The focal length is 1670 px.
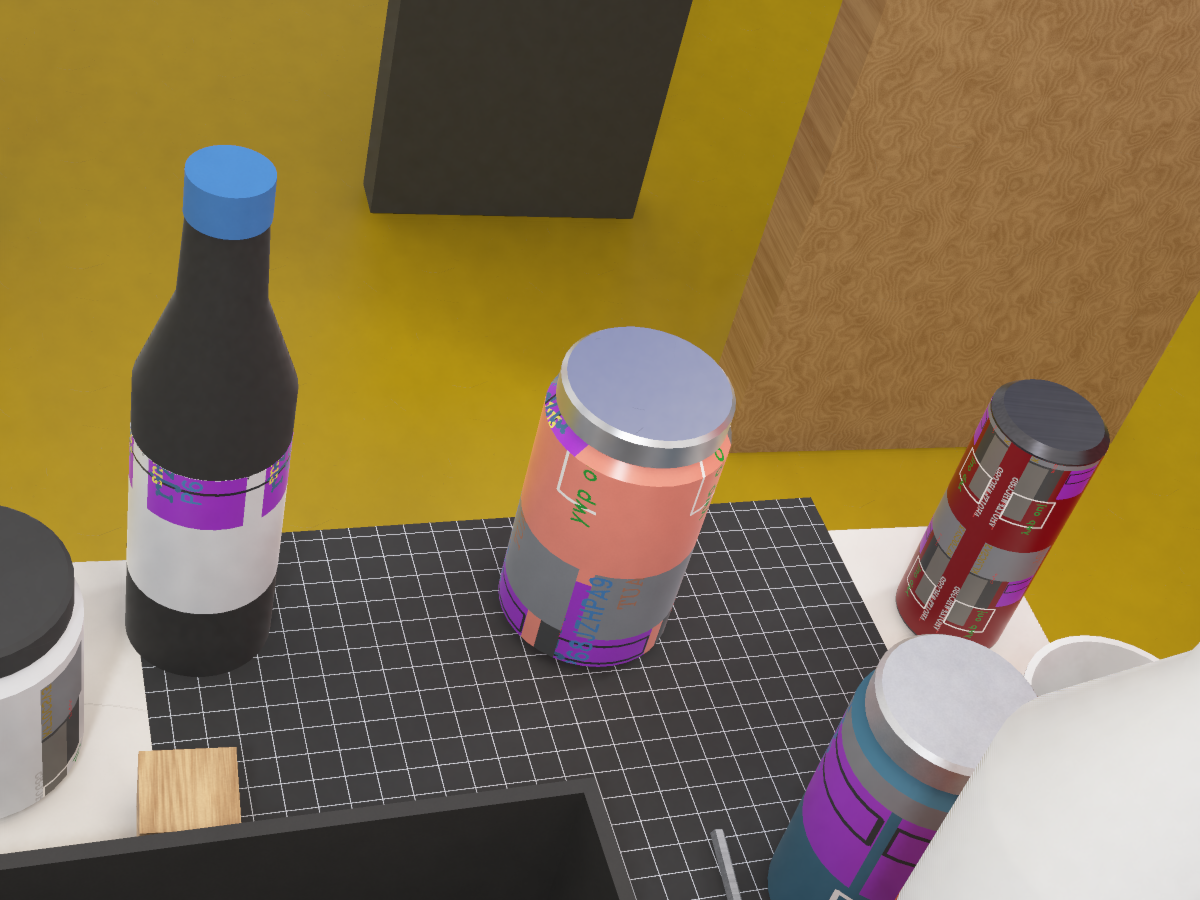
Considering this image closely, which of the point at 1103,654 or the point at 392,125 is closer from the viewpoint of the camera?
the point at 1103,654

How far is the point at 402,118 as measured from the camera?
2277mm

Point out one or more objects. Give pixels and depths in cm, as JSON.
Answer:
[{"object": "bottle", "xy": [211, 433], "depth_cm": 59.5}]

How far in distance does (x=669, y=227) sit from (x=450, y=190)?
34.4 cm

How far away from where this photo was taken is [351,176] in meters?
2.436

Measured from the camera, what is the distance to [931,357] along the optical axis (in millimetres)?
2131

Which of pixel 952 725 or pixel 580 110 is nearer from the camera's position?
pixel 952 725

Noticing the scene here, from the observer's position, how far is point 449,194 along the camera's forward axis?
2.387 metres

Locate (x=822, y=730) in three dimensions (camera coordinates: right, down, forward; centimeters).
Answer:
(9.8, 12.4, 73.7)

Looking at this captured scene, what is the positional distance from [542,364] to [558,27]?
452 mm

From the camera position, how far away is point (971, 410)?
2.225 metres

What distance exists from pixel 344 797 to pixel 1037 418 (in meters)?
0.328

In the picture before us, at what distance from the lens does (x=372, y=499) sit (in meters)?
1.979

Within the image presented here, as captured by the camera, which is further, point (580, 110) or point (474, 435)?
point (580, 110)

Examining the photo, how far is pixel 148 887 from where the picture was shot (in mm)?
558

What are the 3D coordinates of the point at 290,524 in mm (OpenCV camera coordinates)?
(-356, 86, 1923)

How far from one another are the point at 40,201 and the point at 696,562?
1.700 meters

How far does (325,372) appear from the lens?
2.121 metres
